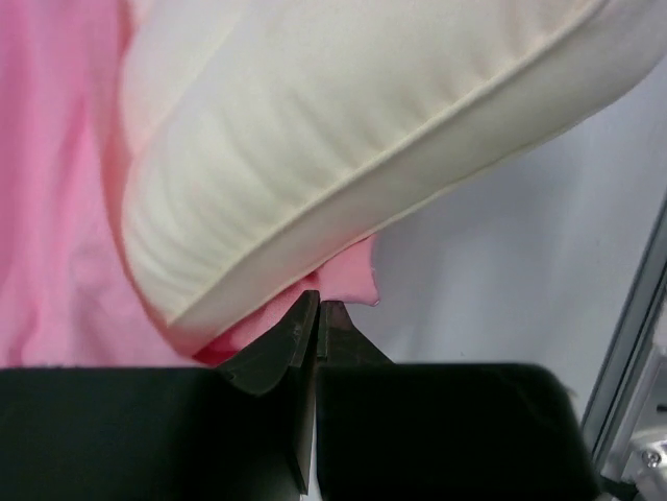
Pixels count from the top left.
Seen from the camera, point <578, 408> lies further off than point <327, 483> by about 25.3 cm.
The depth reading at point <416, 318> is 31.2 cm.
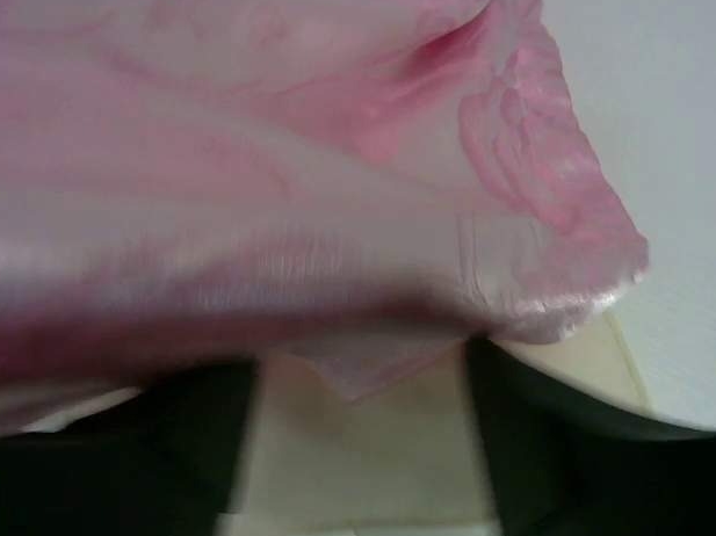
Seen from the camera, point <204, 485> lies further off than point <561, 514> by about 2.2 cm.
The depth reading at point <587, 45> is 29.8 cm.
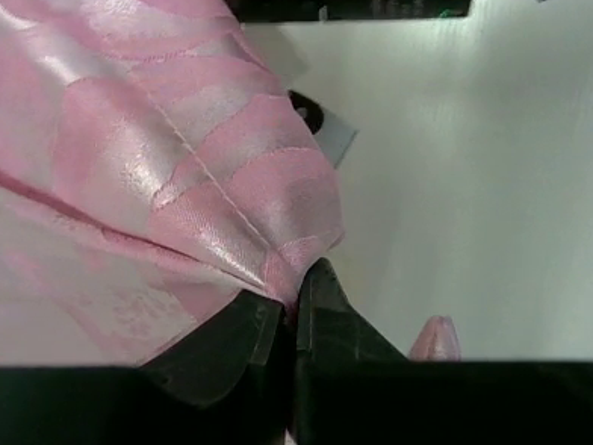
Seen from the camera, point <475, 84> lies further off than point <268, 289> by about 30.0 cm.
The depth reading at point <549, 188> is 41.4 cm.
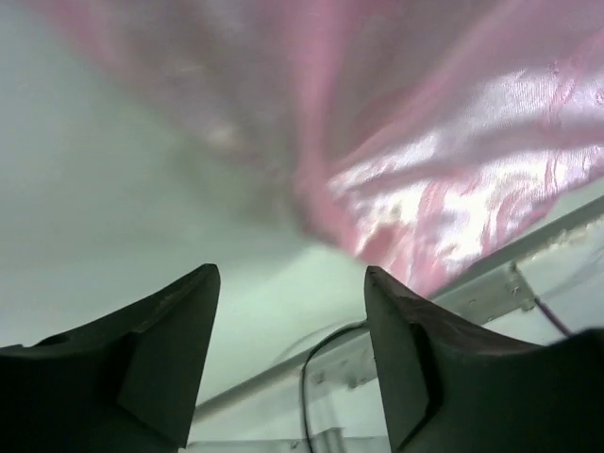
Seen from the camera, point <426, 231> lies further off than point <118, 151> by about 8.3 cm.
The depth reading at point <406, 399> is 9.2 cm.
